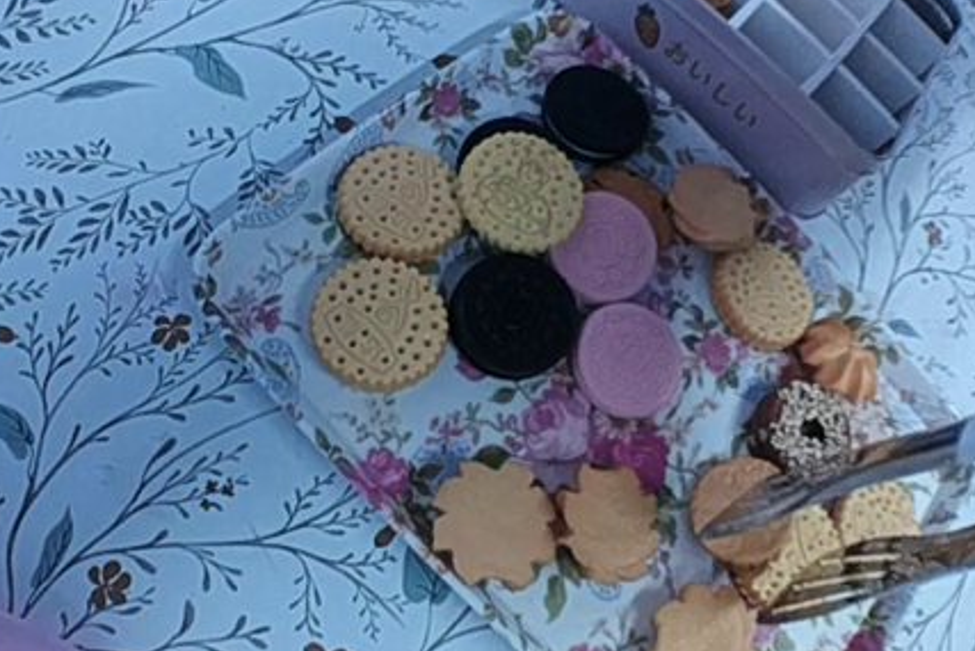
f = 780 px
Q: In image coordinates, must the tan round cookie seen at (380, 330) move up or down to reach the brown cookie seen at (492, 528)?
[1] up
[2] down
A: 2
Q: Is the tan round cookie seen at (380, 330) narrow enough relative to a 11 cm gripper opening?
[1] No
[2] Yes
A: 2
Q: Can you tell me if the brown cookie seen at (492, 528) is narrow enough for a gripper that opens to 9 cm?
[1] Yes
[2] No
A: 1
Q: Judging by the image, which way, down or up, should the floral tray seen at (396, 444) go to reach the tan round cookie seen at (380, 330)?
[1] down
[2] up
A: 2
